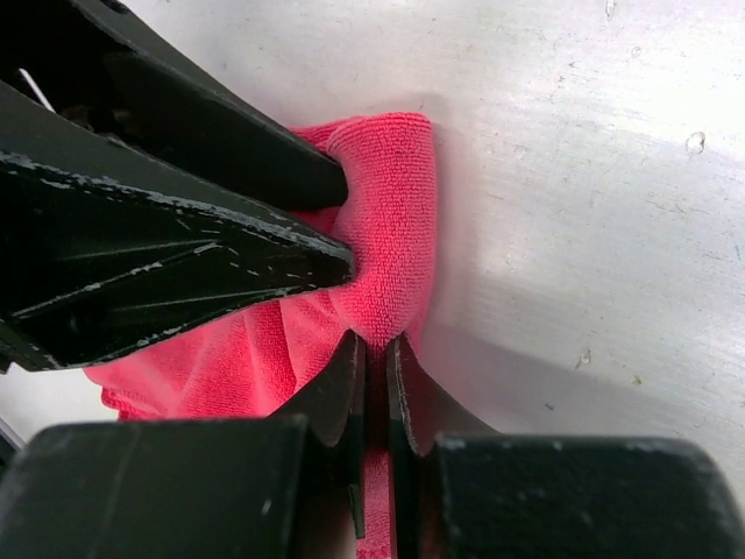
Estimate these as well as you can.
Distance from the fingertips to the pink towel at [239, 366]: 7 centimeters.
